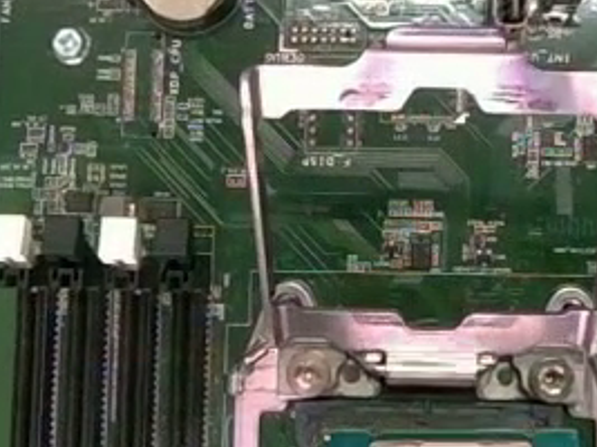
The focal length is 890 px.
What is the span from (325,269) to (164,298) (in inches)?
1.25

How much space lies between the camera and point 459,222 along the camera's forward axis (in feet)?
0.574

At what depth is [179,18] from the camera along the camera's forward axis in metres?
0.177

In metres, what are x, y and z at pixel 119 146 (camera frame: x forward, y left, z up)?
(0.184, 0.036, 0.016)

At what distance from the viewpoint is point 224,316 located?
0.179m

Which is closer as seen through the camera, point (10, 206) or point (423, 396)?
point (423, 396)

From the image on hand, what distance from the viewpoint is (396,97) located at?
0.134 metres

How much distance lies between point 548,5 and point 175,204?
8.5cm

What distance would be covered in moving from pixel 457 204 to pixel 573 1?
0.048 metres

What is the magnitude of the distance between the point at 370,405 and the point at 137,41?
8.7cm

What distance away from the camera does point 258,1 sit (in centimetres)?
18.2

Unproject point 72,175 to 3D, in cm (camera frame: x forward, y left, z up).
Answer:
(18.5, 4.5, 1.0)

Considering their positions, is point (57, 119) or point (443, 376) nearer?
point (443, 376)

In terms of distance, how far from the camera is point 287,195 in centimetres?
17.9

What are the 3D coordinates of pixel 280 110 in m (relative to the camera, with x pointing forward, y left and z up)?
(0.137, 0.003, 0.017)

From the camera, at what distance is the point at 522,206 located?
174 millimetres

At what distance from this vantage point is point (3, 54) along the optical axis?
18.8 cm

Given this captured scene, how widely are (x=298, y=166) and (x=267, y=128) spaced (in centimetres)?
1.0

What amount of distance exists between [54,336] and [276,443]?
48 mm

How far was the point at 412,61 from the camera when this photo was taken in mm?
130

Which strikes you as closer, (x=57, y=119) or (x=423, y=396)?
(x=423, y=396)
